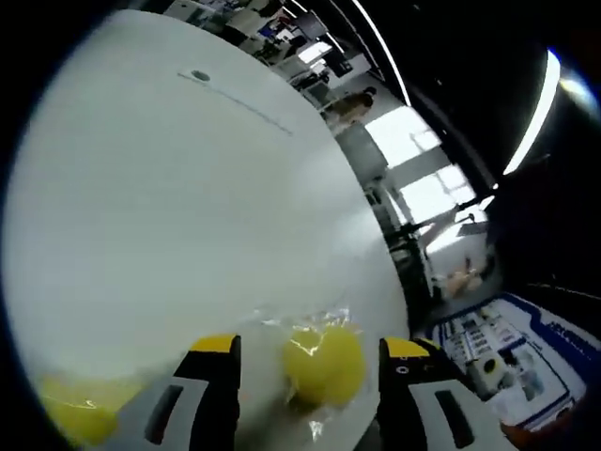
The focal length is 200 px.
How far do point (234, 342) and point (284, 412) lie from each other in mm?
97

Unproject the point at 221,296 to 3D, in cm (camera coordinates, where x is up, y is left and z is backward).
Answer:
(-3.8, 6.8, -13.6)

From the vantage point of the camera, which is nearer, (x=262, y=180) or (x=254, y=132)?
(x=262, y=180)

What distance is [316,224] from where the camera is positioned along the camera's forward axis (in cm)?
31.3

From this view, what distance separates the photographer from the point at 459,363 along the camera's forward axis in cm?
151.6

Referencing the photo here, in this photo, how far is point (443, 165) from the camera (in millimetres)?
3695

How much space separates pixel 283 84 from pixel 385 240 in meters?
0.84

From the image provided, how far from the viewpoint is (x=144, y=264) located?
0.309ft

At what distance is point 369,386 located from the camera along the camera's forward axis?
242 millimetres

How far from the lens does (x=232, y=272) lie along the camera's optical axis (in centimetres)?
15.3

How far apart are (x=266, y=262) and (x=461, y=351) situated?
2.84m

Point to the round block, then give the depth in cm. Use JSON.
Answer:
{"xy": [327, 365], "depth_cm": 13.6}

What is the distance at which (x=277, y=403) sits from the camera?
12.5cm

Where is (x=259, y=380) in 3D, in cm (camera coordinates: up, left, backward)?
(-10.5, 4.0, -12.6)

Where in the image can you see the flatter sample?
(80, 413)

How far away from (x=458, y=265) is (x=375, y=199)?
3005 millimetres

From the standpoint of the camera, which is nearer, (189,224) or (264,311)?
(189,224)

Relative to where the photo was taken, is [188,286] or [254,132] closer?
[188,286]

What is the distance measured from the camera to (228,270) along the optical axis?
151 millimetres
